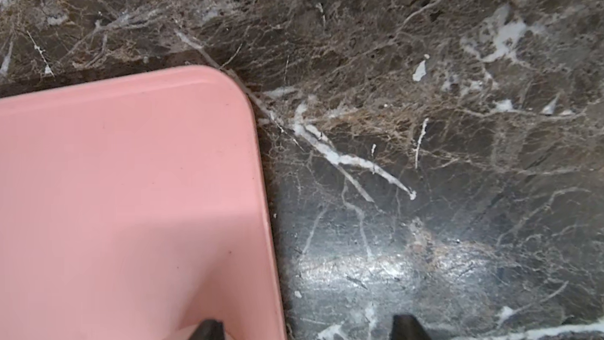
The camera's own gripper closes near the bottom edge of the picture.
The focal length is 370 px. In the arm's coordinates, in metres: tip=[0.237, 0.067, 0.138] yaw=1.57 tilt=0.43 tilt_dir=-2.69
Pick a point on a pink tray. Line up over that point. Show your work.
Pink tray: at (20, 234)
Going straight down, the gripper lands at: (347, 198)
Offset right in the image ≈ -0.233 m
Offset up in the image ≈ -0.033 m
Image right, in the arm's axes = (cos(yaw), sin(yaw)) = (cos(1.57), sin(1.57)) = (0.001, 1.000)
Image up, in the arm's axes = (-sin(yaw), cos(yaw)) = (-1.000, 0.001)
Move = offset right · image right + offset up · image up = -0.233 · (0.001, 1.000) + (-0.033) · (-1.000, 0.001) = (0.033, -0.233) m
Target = tip + move = (0.237, 0.067) + (0.033, -0.233) = (0.270, -0.166) m
Distance to move = √(0.033² + (-0.233)²) = 0.235 m
Lined up to begin with (within 0.02 m)? 0.235 ≥ 0.02, so no
